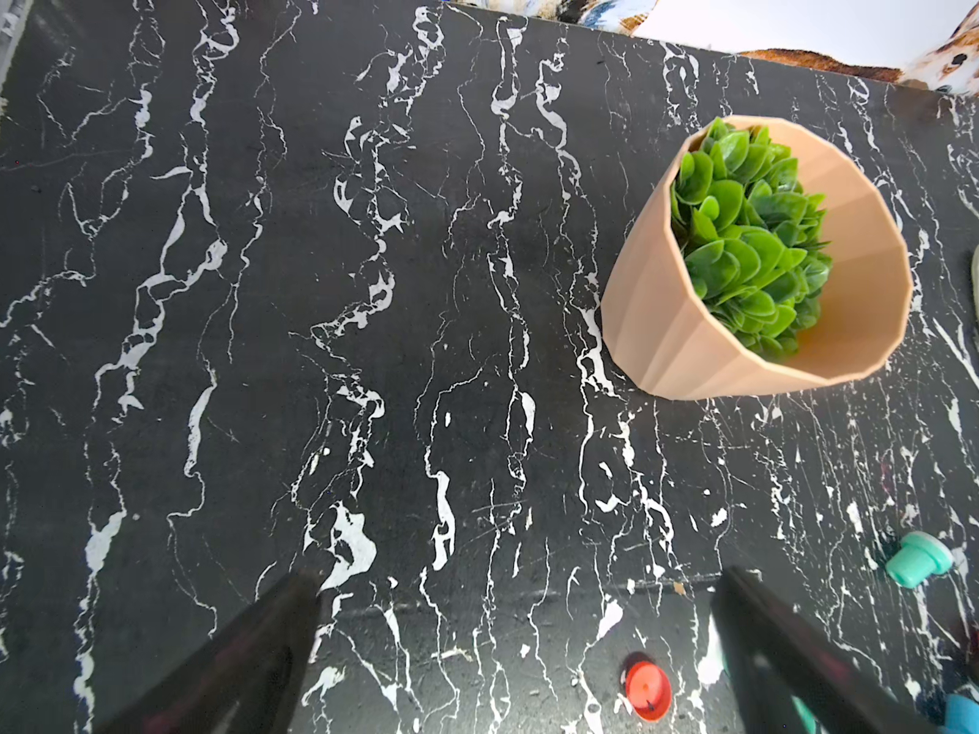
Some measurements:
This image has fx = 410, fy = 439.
Input: Need the left-right offset of the plant pot @ x=669, y=345 wrt the fingertips. Use centimetres.
Output: To line the gripper up with the plant pot @ x=669, y=345, it needs to move 7.6 centimeters to the right.
Input: From the fingertips, how far forward (along the gripper axis) is the plant pot @ x=669, y=345? Use centimetres.
Output: The axial distance from the jaws to the plant pot @ x=669, y=345 is 12.8 centimeters.
Input: To aim the TCP right at the green plant @ x=747, y=222, is that up or down in the image?
Output: In the wrist camera frame, the gripper points at the green plant @ x=747, y=222 by going up.
Input: L/R offset to the green plant @ x=747, y=222 from the tips? Use centimetres.
Output: The lateral move that lines the hand up with the green plant @ x=747, y=222 is 10.3 centimeters to the right.
Input: how far ahead of the gripper tips is the green plant @ x=747, y=222 along its axis
Use centimetres.
Output: The green plant @ x=747, y=222 lies ahead of the gripper tips, along the gripper axis, by 13.0 centimeters.
